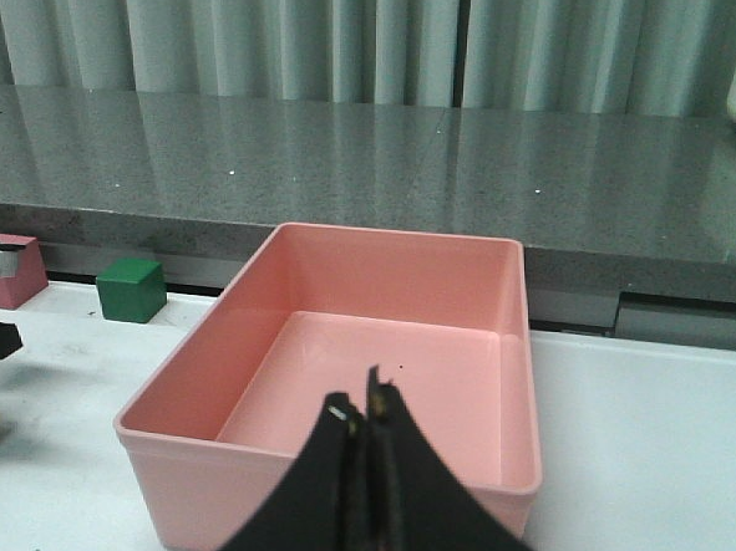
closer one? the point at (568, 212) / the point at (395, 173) the point at (568, 212)
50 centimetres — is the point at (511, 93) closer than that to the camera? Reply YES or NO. NO
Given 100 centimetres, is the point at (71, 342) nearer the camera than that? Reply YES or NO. YES
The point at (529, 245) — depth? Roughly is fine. 59 centimetres
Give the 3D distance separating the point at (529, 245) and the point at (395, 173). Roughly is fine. 26 centimetres
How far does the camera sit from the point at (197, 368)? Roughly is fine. 44 centimetres
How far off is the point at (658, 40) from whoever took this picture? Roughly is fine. 108 centimetres
